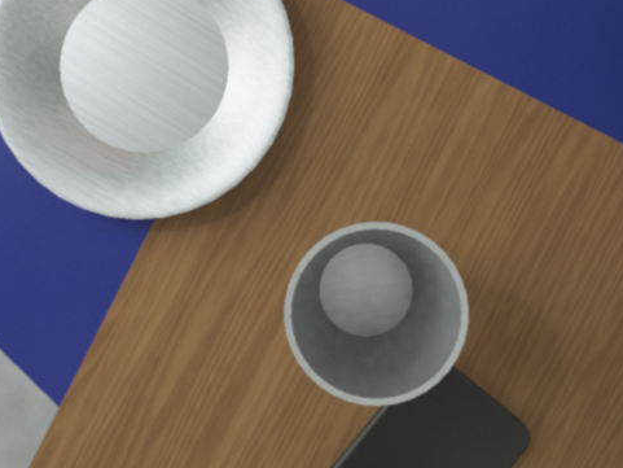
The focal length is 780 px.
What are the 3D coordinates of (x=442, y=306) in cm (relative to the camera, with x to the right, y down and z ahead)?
(6.1, 3.4, 36.5)

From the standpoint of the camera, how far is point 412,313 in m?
0.41

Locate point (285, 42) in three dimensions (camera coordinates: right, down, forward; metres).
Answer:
(-0.013, -0.099, 0.399)

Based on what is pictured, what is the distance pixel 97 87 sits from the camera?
0.41 metres

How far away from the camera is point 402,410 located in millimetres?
418

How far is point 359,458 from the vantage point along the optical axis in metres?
0.42

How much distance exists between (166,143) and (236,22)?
74 mm

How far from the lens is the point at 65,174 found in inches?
16.05

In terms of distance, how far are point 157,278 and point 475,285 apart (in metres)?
0.17

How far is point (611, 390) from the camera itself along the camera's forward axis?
424 mm

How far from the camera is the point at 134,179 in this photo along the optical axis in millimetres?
411

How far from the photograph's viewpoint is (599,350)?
1.388 ft

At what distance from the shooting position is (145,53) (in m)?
0.41

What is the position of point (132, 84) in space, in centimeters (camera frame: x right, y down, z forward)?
(-9.6, -8.0, 41.5)
